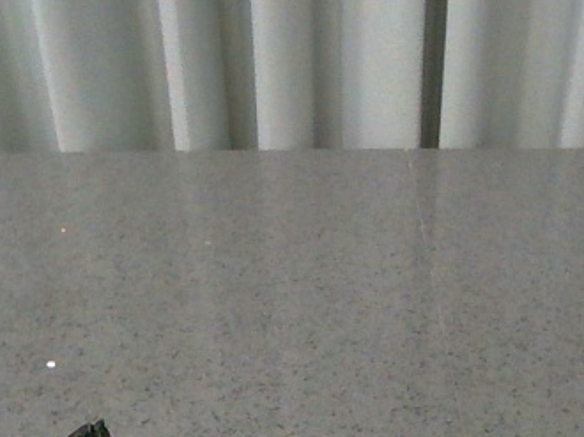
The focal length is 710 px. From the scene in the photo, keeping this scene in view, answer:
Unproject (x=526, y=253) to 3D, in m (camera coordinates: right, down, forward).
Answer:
(0.164, 0.025, 0.487)

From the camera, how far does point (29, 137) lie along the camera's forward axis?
75.1 centimetres

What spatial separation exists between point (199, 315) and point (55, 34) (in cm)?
37.3

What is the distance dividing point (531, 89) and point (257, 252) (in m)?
0.356

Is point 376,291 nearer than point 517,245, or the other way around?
point 376,291

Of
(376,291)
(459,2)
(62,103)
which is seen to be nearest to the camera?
(376,291)

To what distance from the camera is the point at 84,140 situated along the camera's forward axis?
2.361 ft

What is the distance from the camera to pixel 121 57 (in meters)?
0.709

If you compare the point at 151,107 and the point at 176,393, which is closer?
the point at 176,393

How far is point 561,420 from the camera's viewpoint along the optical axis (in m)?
0.331

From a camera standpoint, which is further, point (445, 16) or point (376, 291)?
point (445, 16)

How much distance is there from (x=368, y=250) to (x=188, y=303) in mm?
136

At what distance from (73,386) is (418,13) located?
1.498 ft

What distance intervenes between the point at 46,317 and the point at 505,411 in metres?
0.273

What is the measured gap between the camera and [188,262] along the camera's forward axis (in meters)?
0.490

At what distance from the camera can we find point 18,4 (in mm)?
684

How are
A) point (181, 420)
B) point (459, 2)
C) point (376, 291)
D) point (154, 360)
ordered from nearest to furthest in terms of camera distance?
point (181, 420) < point (154, 360) < point (376, 291) < point (459, 2)

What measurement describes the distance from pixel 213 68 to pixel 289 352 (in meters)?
0.390

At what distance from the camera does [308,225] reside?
537mm

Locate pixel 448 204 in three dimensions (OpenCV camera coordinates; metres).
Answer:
(0.126, -0.011, 0.567)

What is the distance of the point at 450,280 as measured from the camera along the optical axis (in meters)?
0.458

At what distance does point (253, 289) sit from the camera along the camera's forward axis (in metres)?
0.454

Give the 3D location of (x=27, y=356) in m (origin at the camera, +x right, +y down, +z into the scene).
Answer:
(-0.148, 0.078, 0.395)
